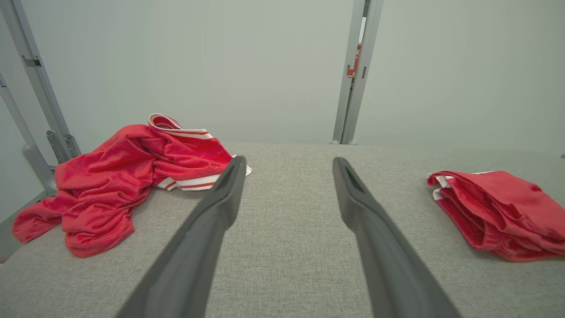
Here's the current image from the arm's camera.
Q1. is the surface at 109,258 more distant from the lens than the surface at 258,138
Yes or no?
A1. no

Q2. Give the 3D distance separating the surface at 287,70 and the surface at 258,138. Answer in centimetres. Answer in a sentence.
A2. My estimate is 25.7 cm.

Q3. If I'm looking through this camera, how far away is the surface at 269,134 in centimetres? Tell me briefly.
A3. About 78.4 cm.

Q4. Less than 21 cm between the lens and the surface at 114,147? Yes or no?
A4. no

